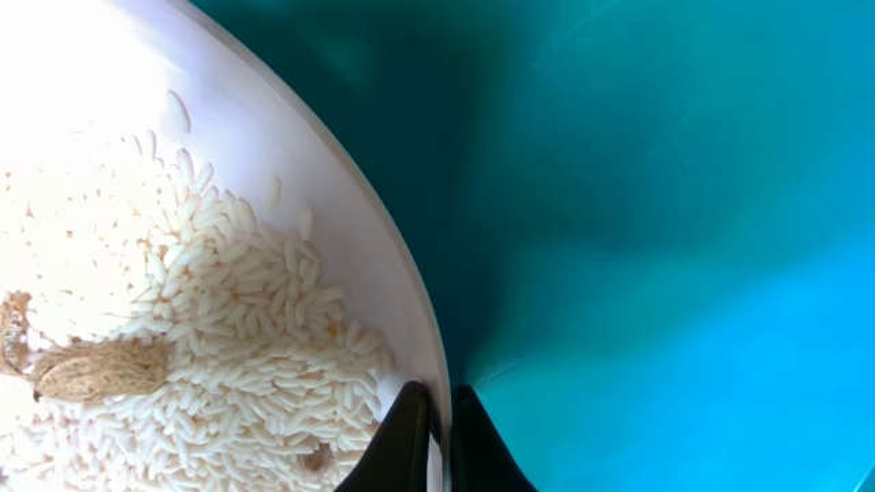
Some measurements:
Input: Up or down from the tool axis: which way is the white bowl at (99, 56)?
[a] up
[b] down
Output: [a]
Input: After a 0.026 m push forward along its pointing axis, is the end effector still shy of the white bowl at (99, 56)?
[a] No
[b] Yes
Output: [a]
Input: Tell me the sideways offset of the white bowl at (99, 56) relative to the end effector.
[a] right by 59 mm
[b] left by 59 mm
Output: [b]
